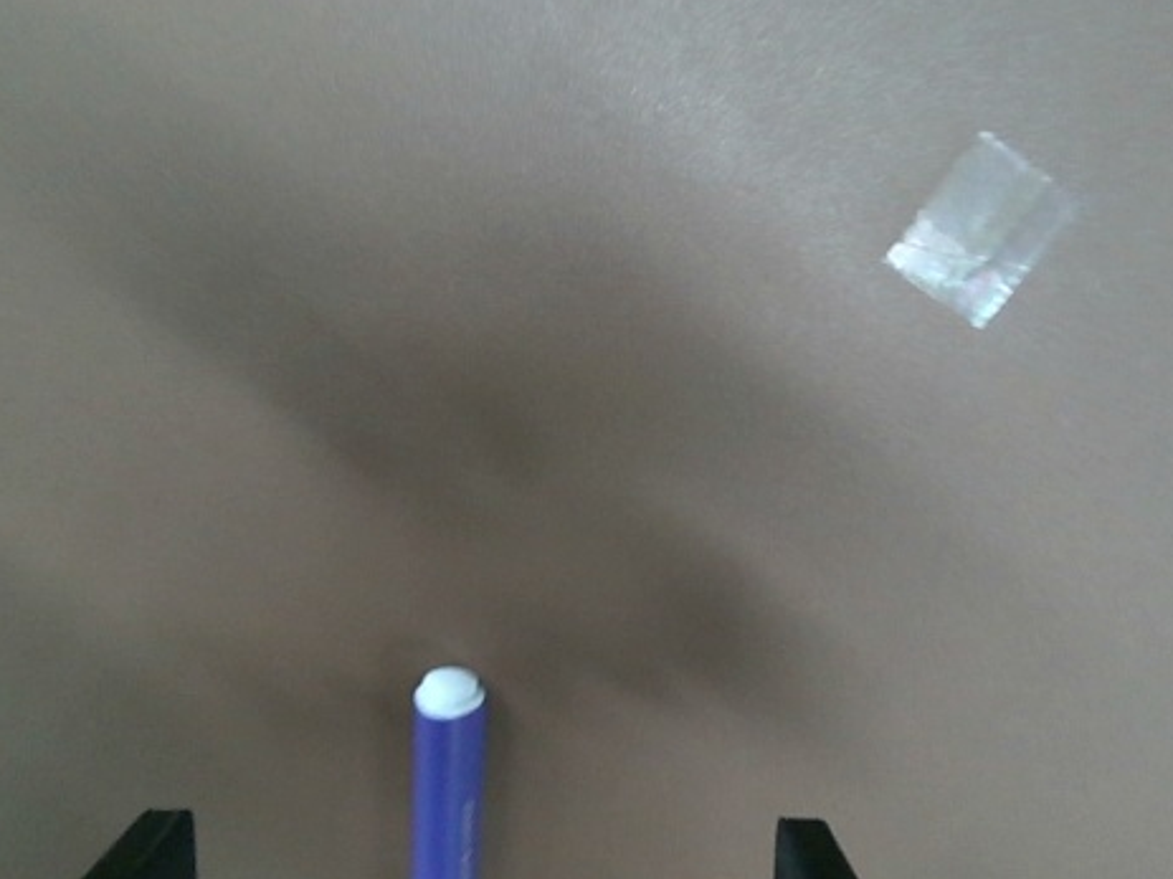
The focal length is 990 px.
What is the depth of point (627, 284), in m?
0.195
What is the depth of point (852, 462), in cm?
20.0
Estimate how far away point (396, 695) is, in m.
0.225
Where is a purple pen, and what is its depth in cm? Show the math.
Pixel: (447, 865)
Opposite edges: (410, 864), (476, 867)
Apparent span = sqrt((476 - 410)**2 + (867 - 864)**2) = 66 px
Real span ~ 1.5 cm
Depth = focal length * real span / apparent span = 990 * 1.5 / 66 = 22.5 cm
